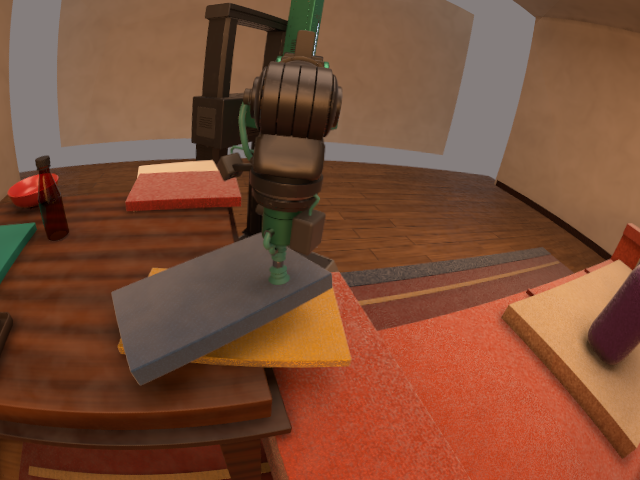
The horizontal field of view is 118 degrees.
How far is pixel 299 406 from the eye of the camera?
0.36 meters

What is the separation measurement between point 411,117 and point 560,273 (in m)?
3.86

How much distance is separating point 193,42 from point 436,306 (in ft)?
13.92

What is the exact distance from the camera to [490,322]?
879 mm

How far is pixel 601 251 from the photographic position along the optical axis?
2828 millimetres

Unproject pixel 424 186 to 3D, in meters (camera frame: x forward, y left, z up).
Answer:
(3.629, -1.284, 0.657)

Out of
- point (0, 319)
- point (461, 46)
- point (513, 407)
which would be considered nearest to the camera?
point (0, 319)

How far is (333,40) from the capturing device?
3.98m

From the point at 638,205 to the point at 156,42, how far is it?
6490mm

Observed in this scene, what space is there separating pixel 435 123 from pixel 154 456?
609.4 centimetres

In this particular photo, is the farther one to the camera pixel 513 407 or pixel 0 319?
pixel 513 407

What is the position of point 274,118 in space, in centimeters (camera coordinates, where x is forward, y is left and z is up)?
(23.2, 3.6, 9.6)

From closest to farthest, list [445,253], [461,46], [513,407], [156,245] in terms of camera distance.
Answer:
[156,245] → [513,407] → [445,253] → [461,46]

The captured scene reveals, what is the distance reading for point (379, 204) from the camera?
9.391 ft

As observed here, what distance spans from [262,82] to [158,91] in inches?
175.05

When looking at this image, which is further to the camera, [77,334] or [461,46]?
[461,46]

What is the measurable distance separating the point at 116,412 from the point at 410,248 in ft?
7.12

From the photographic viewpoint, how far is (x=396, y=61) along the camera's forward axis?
175.32 inches

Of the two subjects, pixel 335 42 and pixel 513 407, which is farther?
pixel 335 42

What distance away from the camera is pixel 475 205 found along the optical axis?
11.104 ft

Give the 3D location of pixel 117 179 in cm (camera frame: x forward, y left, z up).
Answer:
(255.3, 198.3, 59.2)

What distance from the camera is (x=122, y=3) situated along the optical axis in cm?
268.0

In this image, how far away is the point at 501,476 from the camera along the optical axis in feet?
1.44
